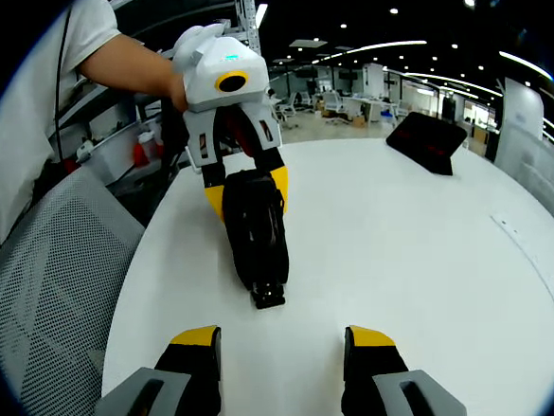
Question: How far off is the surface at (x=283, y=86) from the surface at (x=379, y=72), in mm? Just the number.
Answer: 2770

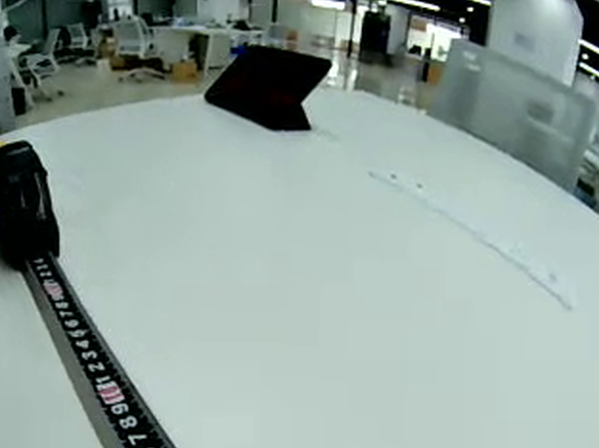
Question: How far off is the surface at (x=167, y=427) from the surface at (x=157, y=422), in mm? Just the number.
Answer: 10

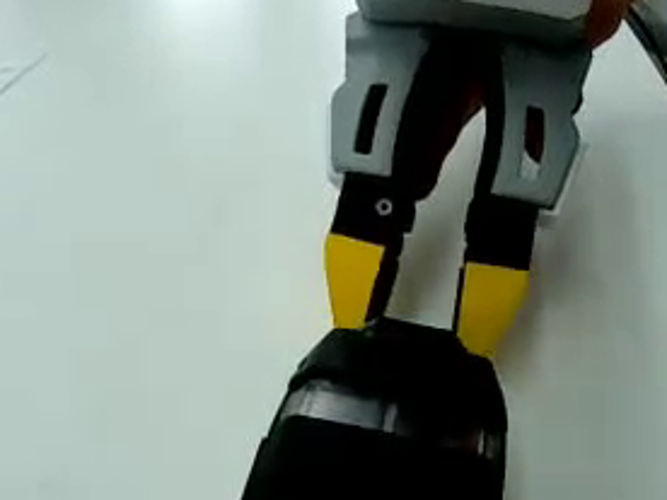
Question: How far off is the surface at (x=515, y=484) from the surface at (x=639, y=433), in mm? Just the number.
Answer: 58

